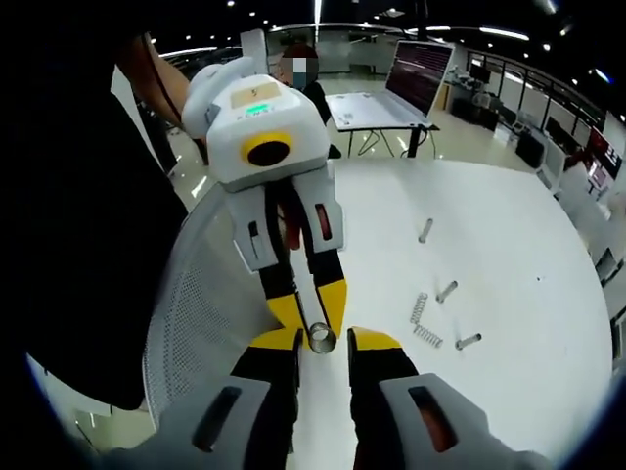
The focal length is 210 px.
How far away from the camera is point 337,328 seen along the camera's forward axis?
0.141 meters

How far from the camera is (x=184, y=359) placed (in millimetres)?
174

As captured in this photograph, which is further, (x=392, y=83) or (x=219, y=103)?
(x=392, y=83)

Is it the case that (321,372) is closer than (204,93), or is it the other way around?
(204,93)

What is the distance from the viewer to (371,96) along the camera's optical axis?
0.596 metres

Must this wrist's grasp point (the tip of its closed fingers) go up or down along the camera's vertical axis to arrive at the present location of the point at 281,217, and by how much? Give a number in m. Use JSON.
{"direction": "up", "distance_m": 0.079}

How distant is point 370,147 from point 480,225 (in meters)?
2.093

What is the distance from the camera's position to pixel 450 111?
10.788ft

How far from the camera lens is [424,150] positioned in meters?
2.187

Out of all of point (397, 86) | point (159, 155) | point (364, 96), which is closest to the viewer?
point (397, 86)

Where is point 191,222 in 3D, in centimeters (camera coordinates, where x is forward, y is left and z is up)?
(23.9, 17.5, 2.2)

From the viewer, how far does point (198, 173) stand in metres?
2.101

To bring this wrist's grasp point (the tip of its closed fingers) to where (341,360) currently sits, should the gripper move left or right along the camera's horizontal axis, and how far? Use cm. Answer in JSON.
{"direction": "right", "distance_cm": 2.6}

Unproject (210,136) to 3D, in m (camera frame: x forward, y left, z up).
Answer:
(0.080, 0.053, 0.049)

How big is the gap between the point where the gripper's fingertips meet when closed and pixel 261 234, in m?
0.081

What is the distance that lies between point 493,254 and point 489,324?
6.84 inches

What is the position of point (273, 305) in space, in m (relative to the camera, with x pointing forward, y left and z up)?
(0.136, 0.033, -0.046)

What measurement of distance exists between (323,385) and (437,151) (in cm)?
278.1

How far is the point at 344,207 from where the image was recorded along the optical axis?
45.3cm

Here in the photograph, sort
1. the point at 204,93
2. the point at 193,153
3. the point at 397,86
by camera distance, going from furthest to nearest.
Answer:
the point at 193,153, the point at 397,86, the point at 204,93

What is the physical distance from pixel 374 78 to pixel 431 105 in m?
5.738

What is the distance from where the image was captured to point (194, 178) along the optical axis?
2045mm

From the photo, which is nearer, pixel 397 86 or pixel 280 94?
pixel 280 94

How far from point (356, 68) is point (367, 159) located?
18.914 feet

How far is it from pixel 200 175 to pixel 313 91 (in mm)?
1789

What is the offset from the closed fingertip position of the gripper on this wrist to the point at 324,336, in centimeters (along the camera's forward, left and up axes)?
(0.9, 0.2, -0.7)

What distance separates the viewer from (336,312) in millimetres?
140
